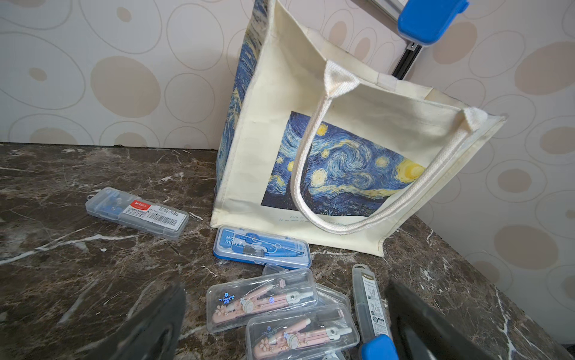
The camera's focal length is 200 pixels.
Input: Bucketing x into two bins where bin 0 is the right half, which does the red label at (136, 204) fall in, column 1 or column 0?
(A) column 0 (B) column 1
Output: B
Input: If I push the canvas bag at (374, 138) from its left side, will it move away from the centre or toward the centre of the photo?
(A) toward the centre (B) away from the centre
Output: B
